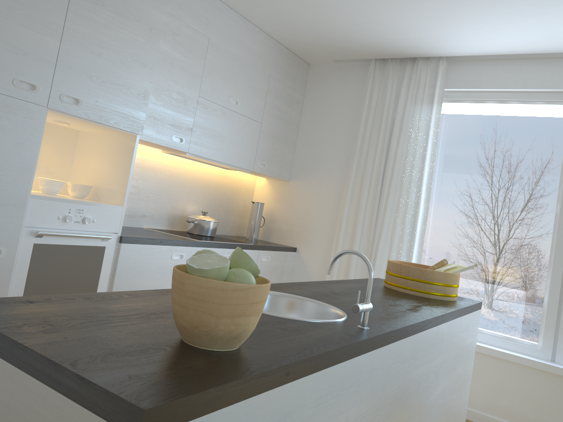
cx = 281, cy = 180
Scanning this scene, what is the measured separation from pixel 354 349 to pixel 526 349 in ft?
9.26

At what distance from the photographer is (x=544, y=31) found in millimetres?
3183

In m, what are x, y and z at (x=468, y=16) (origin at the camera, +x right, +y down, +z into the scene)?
(1.21, -1.07, 3.17)

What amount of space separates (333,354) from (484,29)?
114 inches

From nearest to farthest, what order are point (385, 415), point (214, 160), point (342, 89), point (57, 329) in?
1. point (57, 329)
2. point (385, 415)
3. point (214, 160)
4. point (342, 89)

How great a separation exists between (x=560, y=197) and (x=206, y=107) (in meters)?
2.64

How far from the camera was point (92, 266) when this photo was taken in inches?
106

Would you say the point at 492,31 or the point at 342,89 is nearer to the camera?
the point at 492,31

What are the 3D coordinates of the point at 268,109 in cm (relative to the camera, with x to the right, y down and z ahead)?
(-12, -62, 422)

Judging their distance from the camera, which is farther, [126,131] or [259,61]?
[259,61]

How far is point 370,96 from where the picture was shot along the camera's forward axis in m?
4.26

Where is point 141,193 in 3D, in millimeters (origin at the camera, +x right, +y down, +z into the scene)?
(-1053, 96, 3649)

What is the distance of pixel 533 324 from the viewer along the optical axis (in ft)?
11.4

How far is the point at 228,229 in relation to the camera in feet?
15.0

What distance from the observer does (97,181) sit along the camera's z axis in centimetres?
298

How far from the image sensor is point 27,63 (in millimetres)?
2258

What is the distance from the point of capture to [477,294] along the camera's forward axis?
370cm

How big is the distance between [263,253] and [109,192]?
1521mm

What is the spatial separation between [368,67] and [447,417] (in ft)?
9.88

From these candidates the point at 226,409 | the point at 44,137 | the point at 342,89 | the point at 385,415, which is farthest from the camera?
the point at 342,89

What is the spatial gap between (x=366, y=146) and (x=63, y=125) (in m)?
2.42

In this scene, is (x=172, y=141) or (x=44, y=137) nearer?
(x=44, y=137)

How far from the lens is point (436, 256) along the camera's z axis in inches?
154
